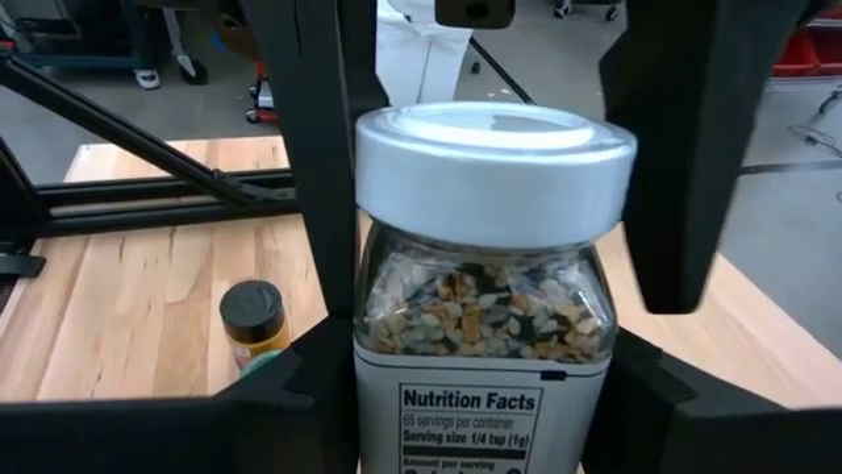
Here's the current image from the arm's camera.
what is distance of the white-lidded jar at (490, 296) to the camera
[millimetres] Just the number. 63
For pointing straight at the white-lidded jar at (490, 296), is the needed shift up or down in the camera frame? up
